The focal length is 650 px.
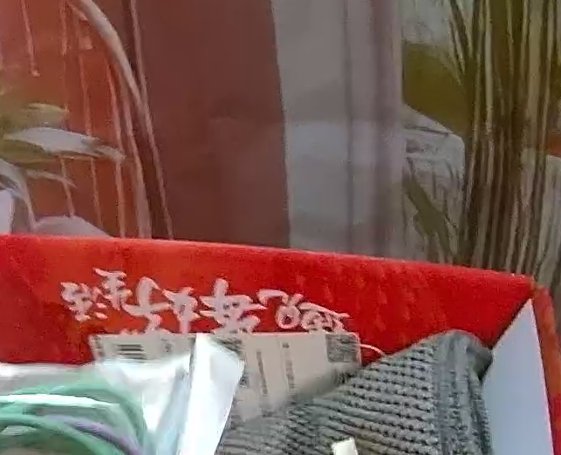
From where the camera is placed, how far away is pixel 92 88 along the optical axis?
529 mm

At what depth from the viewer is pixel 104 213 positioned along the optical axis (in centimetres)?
58.0

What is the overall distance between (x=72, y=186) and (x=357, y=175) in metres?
0.25

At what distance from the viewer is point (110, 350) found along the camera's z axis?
11.95 inches

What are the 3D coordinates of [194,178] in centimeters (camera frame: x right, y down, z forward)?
(-7.2, -4.2, 55.2)

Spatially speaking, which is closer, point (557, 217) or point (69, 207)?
point (557, 217)

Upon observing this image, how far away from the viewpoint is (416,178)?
20.05 inches

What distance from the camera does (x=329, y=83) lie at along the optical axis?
0.49m

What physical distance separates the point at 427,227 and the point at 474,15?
6.91 inches

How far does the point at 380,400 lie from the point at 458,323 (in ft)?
0.18

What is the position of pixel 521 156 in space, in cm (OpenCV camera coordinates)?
(18.8, -6.2, 48.3)

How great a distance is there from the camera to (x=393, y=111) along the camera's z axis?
49.4cm

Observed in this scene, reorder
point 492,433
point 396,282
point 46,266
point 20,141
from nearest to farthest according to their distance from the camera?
point 492,433
point 396,282
point 46,266
point 20,141

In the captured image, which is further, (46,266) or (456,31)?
(456,31)

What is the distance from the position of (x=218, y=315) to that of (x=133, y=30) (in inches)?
12.17

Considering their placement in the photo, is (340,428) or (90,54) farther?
(90,54)

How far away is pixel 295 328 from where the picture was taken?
274 mm

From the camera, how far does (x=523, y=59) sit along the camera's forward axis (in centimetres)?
45.0

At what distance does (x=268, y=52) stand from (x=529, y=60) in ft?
0.65

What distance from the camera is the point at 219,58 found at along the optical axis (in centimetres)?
50.1

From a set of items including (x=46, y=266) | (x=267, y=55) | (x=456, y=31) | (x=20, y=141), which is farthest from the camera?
(x=20, y=141)

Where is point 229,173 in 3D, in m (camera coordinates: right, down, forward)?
(-0.041, -0.045, 0.544)

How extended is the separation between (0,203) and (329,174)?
31.4 centimetres
